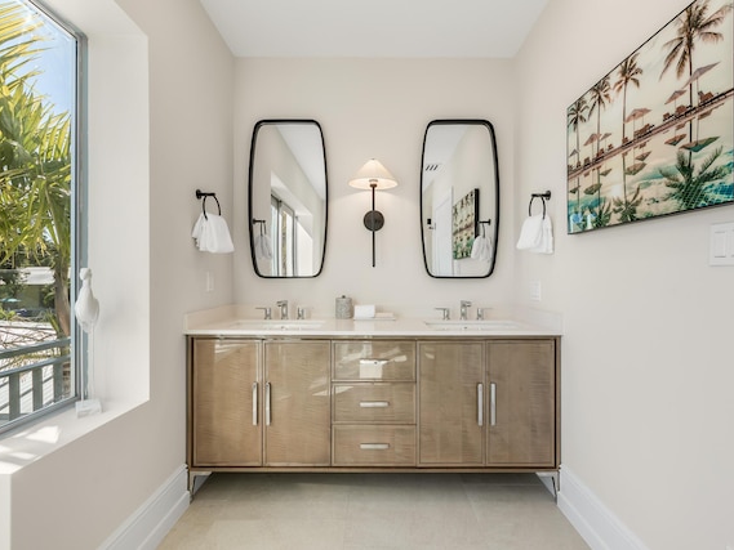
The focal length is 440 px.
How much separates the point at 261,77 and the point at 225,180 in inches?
28.5

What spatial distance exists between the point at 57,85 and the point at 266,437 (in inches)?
68.5

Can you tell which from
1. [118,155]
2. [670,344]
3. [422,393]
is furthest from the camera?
[422,393]

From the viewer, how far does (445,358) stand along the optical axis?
2.20 m

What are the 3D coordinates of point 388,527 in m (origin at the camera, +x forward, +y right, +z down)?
(1.98, 0.10, 1.13)

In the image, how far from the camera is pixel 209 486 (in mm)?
2371

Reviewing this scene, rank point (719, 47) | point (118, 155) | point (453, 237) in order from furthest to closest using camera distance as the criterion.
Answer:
point (453, 237), point (118, 155), point (719, 47)

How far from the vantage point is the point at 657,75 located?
140 centimetres

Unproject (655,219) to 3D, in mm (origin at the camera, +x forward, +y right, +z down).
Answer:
(1423, 942, -181)

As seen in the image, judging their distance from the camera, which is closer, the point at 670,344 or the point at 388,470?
the point at 670,344

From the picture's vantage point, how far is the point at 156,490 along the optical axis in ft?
6.32

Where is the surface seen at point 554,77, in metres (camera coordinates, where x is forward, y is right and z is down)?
(2.24, 0.96, -1.01)

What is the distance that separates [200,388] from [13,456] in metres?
0.99

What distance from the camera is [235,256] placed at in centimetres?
286

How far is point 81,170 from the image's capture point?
1780 millimetres

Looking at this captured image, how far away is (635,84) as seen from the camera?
4.99 ft

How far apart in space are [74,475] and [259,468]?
37.6 inches

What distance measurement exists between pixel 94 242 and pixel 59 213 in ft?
0.60

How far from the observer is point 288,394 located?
222cm

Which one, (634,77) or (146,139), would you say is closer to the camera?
(634,77)

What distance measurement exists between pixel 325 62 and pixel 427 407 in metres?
2.21

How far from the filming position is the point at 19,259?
57.6 inches

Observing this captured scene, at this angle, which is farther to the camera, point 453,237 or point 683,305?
point 453,237
